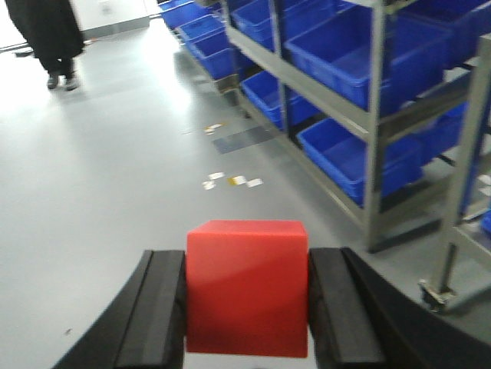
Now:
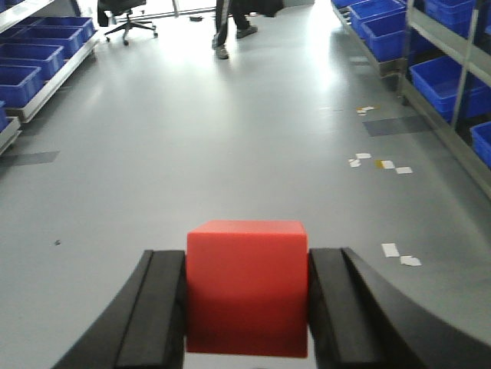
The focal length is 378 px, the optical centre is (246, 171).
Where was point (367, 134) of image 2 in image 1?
[217, 153]
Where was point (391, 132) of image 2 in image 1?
[239, 146]
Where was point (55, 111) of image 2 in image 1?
out of view
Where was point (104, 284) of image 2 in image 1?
out of view
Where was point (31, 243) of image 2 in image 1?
out of view
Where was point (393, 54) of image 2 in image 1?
[225, 72]
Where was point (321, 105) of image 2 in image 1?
[170, 129]
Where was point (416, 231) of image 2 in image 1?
hidden
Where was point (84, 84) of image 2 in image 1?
out of view
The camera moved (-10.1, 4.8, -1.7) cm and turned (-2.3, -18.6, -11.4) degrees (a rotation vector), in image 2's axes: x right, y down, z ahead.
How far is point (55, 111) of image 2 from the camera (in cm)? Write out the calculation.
Same point in image 1: out of view, so can't triangulate
Depth by eye ≈ 276.5 cm
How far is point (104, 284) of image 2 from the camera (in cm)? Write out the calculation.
Same point in image 1: out of view, so can't triangulate
Depth by eye ≈ 142.5 cm
